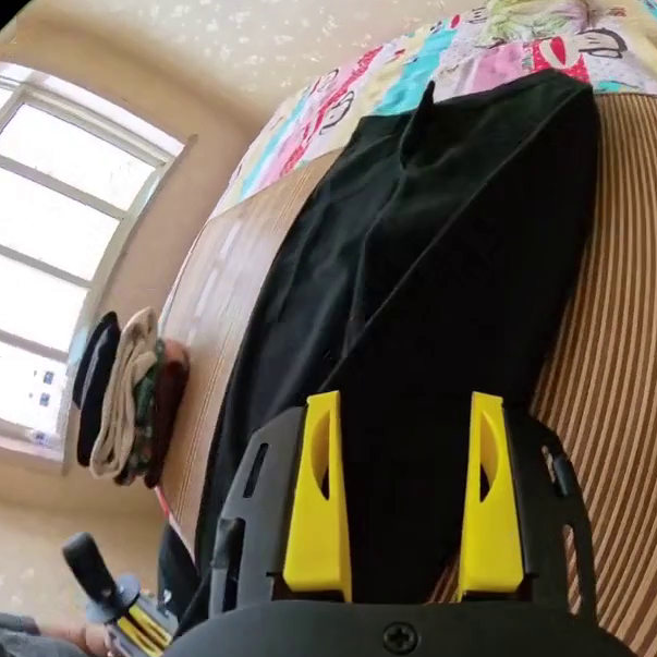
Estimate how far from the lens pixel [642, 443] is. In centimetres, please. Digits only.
10.7
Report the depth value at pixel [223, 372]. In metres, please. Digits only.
0.524
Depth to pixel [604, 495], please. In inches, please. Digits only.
4.4
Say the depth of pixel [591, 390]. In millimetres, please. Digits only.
145
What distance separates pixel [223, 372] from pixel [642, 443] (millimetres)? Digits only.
557
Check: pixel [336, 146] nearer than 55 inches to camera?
yes
